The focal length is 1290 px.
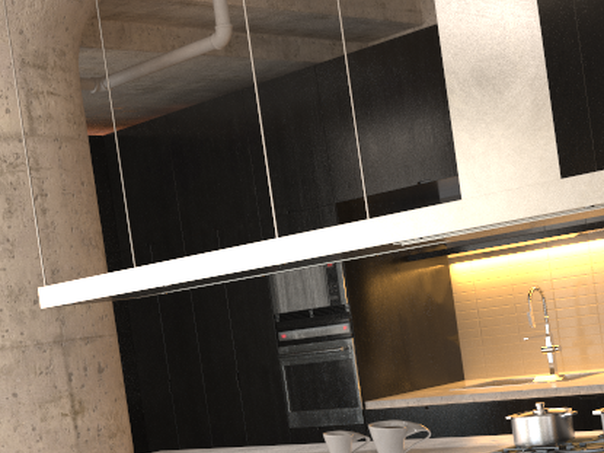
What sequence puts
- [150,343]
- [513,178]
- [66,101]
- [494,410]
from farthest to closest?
[150,343], [494,410], [66,101], [513,178]

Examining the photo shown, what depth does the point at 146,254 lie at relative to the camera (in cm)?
924

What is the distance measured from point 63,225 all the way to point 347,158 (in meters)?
2.22

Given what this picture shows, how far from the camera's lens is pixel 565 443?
4.22m

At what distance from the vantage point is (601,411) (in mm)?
3818

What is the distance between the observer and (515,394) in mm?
7003

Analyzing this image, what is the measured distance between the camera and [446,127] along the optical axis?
7.24m

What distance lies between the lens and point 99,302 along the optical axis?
5.85 metres

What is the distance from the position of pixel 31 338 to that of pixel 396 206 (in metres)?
3.07

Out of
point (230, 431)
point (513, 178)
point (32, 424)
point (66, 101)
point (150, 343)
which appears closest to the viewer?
point (513, 178)

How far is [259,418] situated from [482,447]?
13.3ft

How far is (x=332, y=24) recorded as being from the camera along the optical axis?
829 cm

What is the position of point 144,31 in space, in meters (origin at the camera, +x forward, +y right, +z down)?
(7.66, -0.90, -1.12)

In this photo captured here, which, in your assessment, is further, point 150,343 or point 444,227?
point 150,343

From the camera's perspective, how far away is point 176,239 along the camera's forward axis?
8982mm

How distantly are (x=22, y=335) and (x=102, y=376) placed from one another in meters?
0.46

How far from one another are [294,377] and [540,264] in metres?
1.72

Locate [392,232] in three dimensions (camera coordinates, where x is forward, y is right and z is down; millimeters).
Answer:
(4181, 293, 20)

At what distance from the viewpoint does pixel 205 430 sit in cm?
887

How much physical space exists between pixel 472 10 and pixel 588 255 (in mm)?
4060

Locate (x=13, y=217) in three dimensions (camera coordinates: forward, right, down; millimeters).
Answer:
(5957, -1302, -33)

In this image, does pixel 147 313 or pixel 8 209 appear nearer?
pixel 8 209
